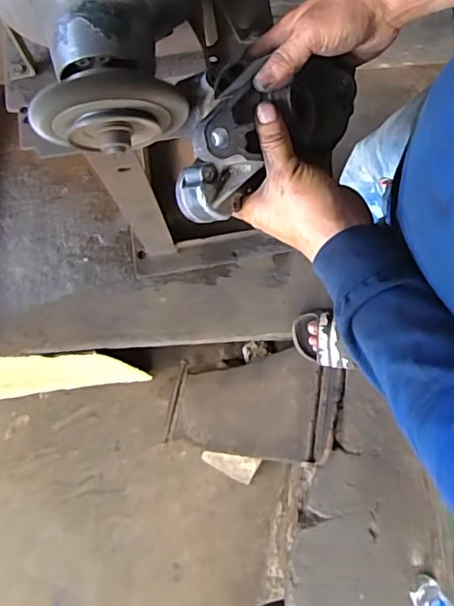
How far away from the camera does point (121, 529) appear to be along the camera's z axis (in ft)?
6.92

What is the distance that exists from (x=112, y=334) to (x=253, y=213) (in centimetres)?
97.3

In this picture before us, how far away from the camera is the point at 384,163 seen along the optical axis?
63.3cm

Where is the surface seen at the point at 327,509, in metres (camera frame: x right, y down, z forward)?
(0.228, 0.429, 1.285)

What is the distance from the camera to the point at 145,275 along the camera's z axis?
4.352 feet

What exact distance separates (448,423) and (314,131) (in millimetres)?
253

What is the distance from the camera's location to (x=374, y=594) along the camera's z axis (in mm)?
1283

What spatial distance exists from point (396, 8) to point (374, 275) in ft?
0.69

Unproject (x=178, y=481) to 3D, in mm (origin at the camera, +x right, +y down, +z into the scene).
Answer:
(-161, 603, 2135)

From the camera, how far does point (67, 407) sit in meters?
2.12

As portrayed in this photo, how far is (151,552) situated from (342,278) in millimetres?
1937

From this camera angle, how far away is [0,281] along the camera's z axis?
1.37 meters

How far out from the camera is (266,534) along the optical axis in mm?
2041

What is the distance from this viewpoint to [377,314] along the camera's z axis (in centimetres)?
36.2

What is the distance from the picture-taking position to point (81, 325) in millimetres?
1352

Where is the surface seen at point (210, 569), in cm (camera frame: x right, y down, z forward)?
(-3.8, 86.0, 207.0)

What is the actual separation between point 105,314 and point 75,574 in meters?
1.17

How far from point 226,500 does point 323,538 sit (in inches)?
34.28
